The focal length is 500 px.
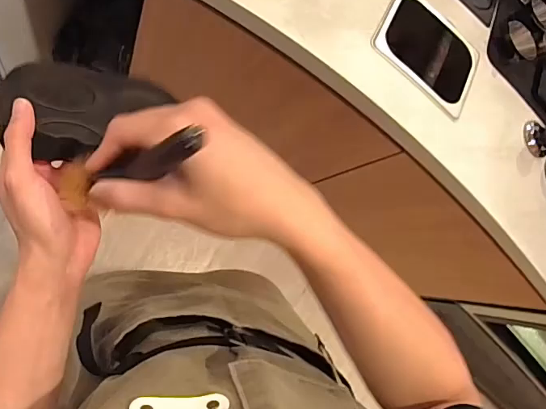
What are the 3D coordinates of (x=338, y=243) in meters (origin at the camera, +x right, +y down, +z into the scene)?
(0.045, 0.025, 0.338)

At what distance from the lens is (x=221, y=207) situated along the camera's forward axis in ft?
1.03

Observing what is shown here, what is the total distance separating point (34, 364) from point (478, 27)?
0.85 m

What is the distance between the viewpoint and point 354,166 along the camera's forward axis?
819 millimetres

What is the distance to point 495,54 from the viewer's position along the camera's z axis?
30.77 inches

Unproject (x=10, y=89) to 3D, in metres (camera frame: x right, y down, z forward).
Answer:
(-0.226, -0.114, 0.398)

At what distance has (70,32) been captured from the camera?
1.18 metres

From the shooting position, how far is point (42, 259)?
33.5cm

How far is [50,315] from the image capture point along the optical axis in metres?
0.34

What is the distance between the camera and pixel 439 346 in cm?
37.2

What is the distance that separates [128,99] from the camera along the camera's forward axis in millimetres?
467

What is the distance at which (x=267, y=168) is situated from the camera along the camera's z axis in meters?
0.32

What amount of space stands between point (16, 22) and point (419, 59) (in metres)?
0.78

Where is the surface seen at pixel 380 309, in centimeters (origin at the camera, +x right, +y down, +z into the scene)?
(7.9, 7.1, 34.8)
